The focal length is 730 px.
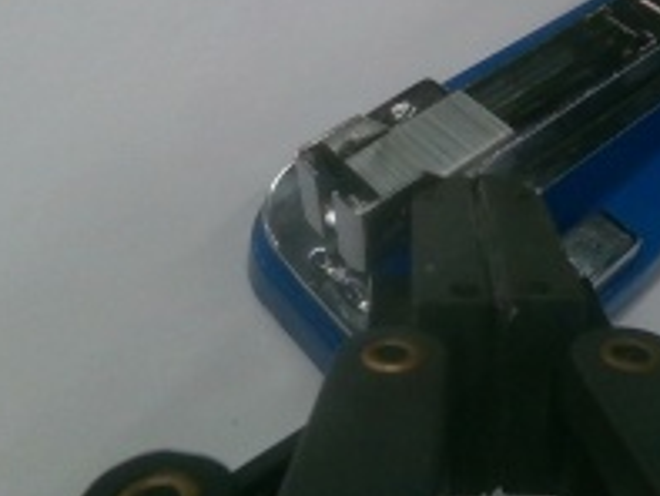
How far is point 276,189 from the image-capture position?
128mm

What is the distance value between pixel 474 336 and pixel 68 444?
0.079 meters

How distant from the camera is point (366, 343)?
7.3 cm

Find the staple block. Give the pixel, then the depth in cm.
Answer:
(417,149), 9.1 cm

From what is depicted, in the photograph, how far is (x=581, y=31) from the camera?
0.401ft

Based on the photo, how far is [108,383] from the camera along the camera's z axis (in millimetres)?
130

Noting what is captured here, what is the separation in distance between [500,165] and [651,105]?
44mm

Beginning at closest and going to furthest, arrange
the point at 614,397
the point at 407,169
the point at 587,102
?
the point at 614,397, the point at 407,169, the point at 587,102

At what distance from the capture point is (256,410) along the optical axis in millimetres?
124

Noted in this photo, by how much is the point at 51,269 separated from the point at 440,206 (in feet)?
0.291

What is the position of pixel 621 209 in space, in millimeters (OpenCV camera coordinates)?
(52, -7, 124)

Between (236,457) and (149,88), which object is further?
(149,88)

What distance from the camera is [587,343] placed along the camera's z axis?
7.0 centimetres

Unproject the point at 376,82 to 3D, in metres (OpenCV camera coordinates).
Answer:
(0.011, -0.038, 0.165)

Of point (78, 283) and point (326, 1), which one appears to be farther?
point (326, 1)

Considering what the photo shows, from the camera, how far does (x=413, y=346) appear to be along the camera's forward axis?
72 mm

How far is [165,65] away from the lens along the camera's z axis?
0.573 ft
